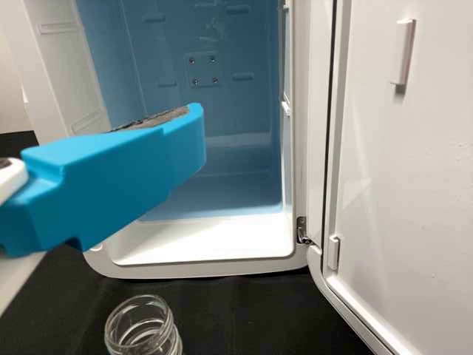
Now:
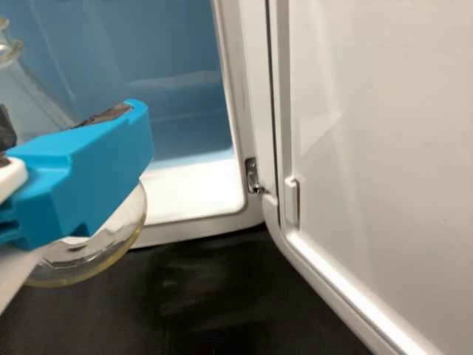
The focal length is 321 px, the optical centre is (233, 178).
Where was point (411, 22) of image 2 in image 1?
[415, 160]
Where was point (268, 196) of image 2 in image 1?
[314, 247]
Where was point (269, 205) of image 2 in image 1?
[314, 253]
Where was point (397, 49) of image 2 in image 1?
[408, 171]
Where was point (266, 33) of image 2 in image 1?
[324, 141]
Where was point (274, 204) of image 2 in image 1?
[318, 253]
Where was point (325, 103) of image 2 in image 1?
[363, 191]
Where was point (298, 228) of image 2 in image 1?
[336, 274]
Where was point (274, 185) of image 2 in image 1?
[320, 238]
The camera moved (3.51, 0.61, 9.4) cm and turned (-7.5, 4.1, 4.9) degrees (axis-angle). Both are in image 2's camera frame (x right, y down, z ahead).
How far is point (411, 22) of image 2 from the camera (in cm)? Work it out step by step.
In image 1: (415, 160)
Lens distortion: small
Corrected for the turn = (415, 160) rotated by (7.5, -4.1, -4.9) degrees = (385, 104)
Parallax in y = 104 - 22 = 82 px
Pixels from centre = 104 - 178 = -74 px
Depth = (focal length * move down - pixels from centre * move ahead) / parallax = (321 * 0.61 - (-74) * 9.4) / 82 = (195.81 - (-695.6)) / 82 = 891.41 / 82 = 10.9 cm
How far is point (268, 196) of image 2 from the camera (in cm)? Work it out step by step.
In image 1: (314, 247)
Lens distortion: small
Corrected for the turn = (314, 247) rotated by (7.5, -4.1, -4.9) degrees = (292, 197)
Parallax in x = 292 - 268 = 24 px
Pixels from centre = 292 - 233 = 59 px
Depth = (focal length * move right - pixels from centre * move ahead) / parallax = (321 * 3.51 - 59 * 9.4) / 24 = (1126.71 - 554.6) / 24 = 572.11 / 24 = 23.8 cm
